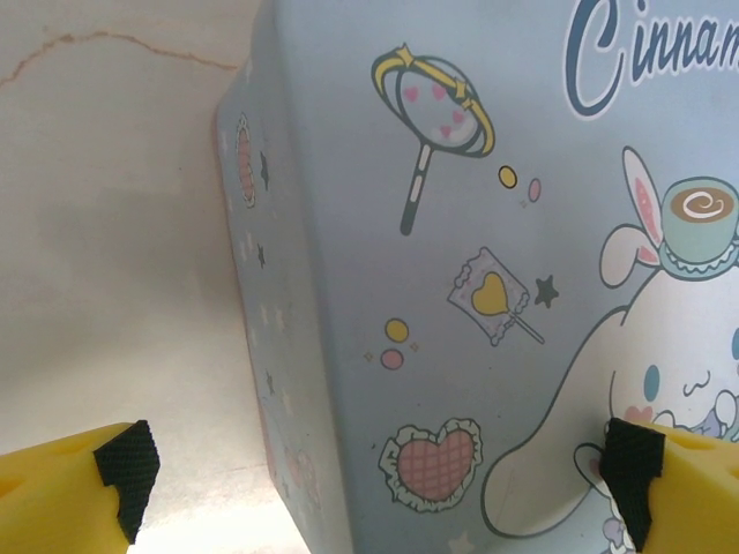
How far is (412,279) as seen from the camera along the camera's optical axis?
6.9 centimetres

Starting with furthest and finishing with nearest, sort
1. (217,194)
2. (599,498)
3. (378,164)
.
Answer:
1. (217,194)
2. (599,498)
3. (378,164)

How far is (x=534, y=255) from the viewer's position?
0.079 meters

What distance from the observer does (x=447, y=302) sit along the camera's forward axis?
2.83 inches

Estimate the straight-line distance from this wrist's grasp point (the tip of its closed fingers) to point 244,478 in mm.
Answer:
63

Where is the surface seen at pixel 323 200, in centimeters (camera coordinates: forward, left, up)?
(6.2, 0.6, 1.0)

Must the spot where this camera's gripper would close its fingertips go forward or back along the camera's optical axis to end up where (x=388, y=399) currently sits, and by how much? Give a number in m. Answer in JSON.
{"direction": "back", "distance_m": 0.025}

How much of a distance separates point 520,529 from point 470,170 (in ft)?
0.215

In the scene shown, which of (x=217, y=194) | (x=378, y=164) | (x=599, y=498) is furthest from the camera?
(x=217, y=194)

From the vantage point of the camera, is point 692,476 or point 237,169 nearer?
point 692,476

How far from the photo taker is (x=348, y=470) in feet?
0.220

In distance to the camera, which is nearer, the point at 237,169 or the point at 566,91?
the point at 566,91

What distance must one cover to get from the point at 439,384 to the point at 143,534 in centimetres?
10.4

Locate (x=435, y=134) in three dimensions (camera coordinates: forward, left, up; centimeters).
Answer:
(6.8, -1.0, 2.1)

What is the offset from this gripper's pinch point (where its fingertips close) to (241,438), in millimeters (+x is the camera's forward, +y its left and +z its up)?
(40, 40, -14)

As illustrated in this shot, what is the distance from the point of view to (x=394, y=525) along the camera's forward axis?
0.071 m

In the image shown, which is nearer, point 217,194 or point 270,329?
point 270,329

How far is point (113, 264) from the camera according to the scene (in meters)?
0.115

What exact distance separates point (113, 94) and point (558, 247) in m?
0.110

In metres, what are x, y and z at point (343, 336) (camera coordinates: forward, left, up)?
(0.065, 0.004, -0.009)

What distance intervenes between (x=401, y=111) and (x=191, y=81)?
0.080 metres

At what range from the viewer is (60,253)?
0.360ft

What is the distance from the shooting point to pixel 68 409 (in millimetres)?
113

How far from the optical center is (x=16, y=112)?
0.104 metres

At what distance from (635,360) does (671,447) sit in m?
0.021

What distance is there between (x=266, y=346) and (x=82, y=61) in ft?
0.270

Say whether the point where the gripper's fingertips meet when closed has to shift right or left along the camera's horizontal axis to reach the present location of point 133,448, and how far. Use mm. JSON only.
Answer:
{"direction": "left", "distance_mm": 48}
